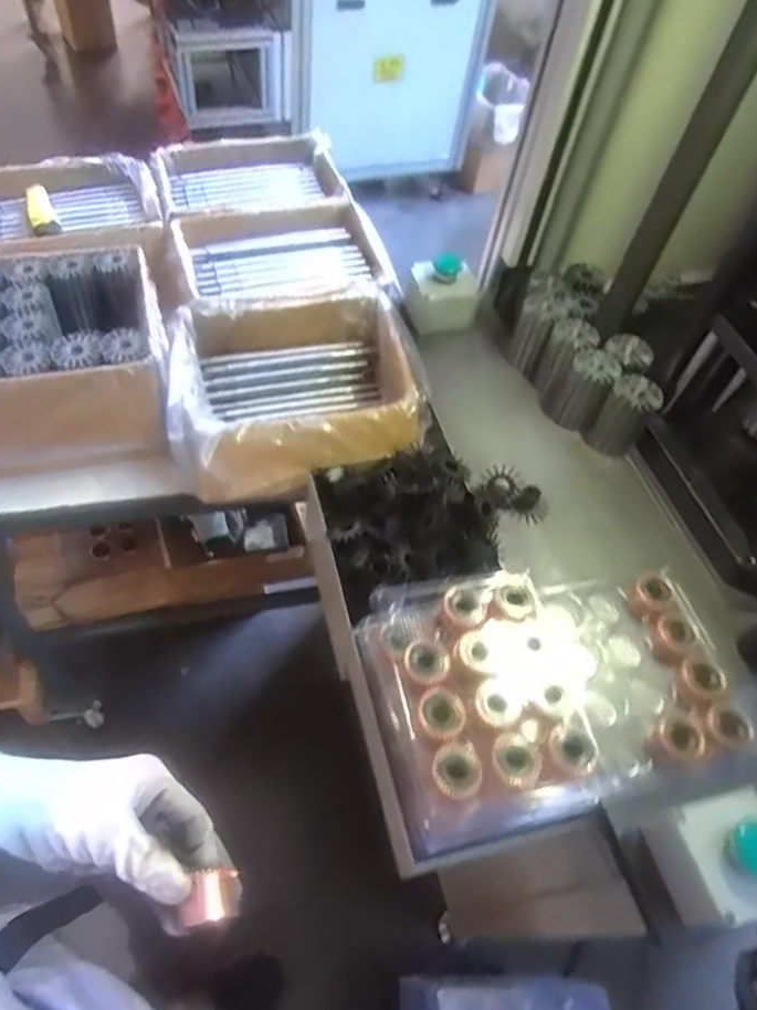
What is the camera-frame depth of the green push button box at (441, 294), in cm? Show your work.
Edges: (441, 253), (441, 333)
Actual span parallel to the image plane ~ 10.5 cm
Apparent span = 333 - 253 = 80 px
Focal length ~ 640 px
Depth = focal length * actual span / apparent span = 640 * 10.5 / 80 = 84.0 cm
